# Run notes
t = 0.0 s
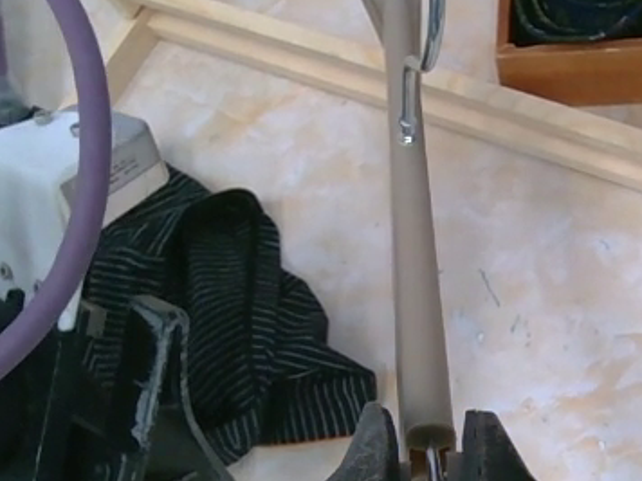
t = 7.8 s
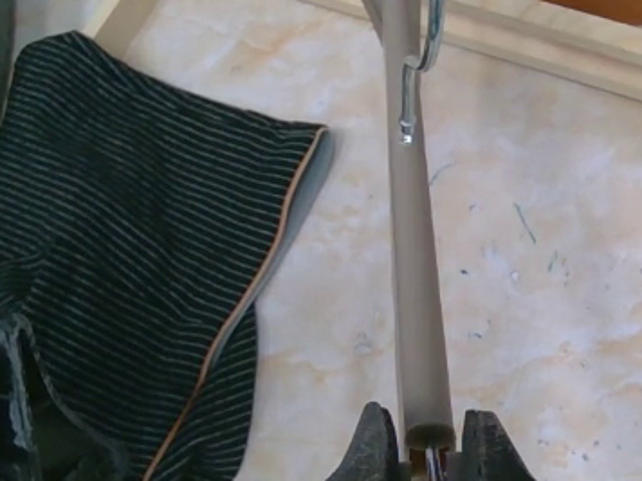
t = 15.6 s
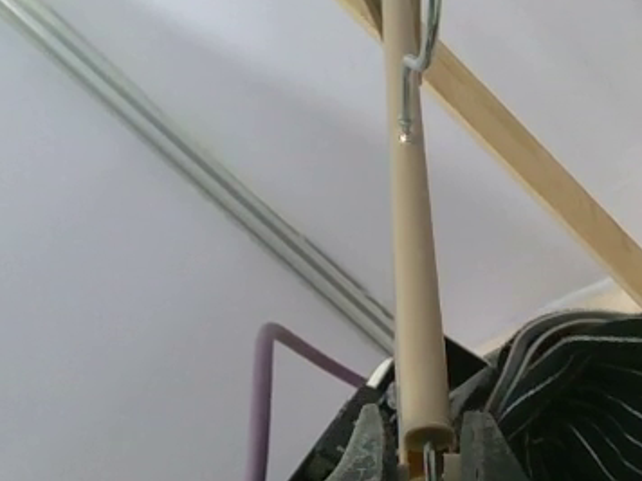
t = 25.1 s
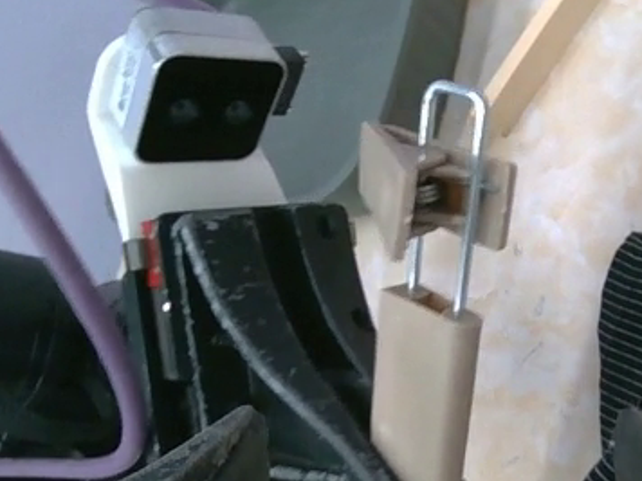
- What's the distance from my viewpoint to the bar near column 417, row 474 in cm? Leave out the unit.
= 19.3
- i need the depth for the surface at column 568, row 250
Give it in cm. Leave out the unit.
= 39.3
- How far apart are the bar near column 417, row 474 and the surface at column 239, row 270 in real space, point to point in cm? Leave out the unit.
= 8.0
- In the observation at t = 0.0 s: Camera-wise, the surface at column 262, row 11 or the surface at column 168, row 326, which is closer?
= surface at column 168, row 326
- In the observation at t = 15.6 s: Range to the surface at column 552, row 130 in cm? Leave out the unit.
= 65.7
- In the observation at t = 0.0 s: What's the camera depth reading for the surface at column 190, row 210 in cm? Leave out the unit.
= 44.0
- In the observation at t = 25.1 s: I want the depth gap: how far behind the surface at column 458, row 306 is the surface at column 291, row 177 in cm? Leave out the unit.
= 42.7
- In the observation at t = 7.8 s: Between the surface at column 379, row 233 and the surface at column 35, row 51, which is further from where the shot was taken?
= surface at column 35, row 51
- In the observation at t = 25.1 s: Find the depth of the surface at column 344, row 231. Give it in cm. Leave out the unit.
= 26.1
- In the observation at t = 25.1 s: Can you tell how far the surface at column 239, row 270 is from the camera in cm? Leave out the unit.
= 23.4
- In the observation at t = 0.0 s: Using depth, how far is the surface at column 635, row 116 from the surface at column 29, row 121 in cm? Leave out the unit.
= 30.9
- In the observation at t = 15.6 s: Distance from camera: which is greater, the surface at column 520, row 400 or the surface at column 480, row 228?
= surface at column 480, row 228
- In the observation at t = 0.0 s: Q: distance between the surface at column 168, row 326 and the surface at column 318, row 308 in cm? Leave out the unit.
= 15.7
